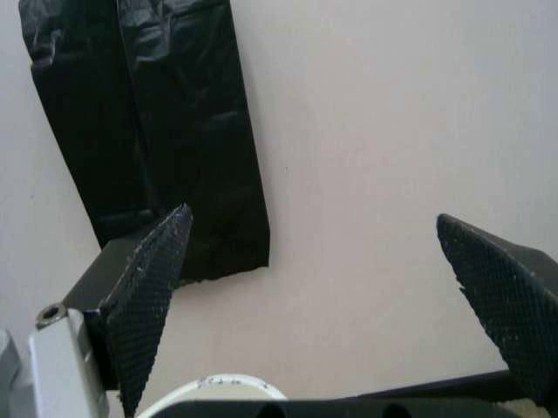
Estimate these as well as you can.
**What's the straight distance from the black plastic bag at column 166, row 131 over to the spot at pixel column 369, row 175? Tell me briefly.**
Roughly 0.351 m in a straight line.

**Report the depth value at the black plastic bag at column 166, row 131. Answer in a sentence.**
That's 0.455 m.

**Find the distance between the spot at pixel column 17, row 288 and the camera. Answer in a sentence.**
I'd say 0.594 m.

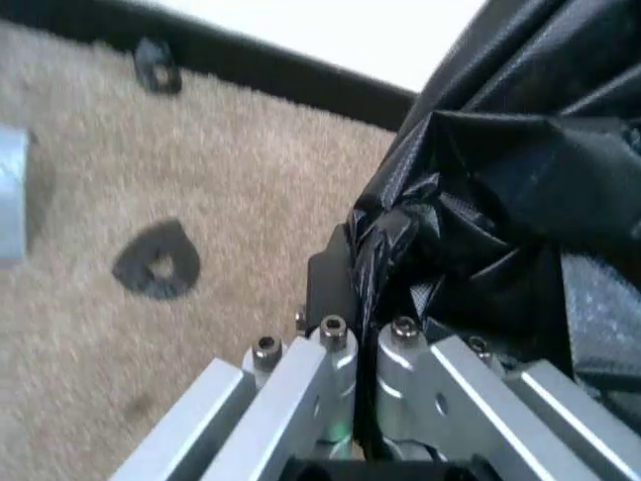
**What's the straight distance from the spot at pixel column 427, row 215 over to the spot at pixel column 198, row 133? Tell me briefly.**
Roughly 0.313 m in a straight line.

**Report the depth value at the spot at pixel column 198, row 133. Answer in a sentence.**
That's 0.364 m.

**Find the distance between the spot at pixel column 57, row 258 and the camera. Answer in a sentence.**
I'd say 0.256 m.

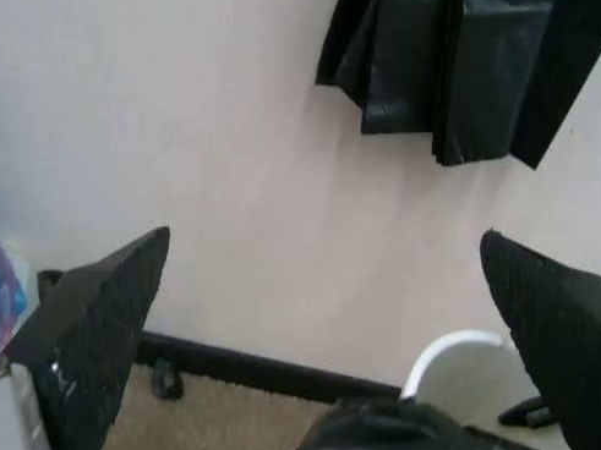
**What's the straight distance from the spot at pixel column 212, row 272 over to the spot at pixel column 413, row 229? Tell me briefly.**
Roughly 0.285 m in a straight line.

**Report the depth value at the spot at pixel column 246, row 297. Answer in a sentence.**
That's 0.584 m.

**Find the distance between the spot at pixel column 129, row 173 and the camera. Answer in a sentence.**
I'd say 0.485 m.

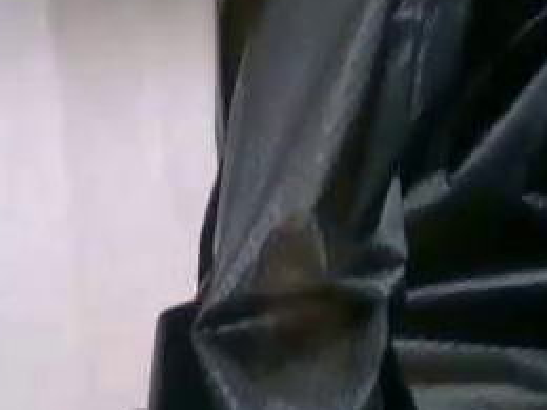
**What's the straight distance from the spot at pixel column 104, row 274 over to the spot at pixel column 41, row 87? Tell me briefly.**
Roughly 0.109 m in a straight line.

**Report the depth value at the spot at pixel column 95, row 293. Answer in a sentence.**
That's 0.452 m.

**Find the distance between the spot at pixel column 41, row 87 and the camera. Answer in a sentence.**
I'd say 0.386 m.

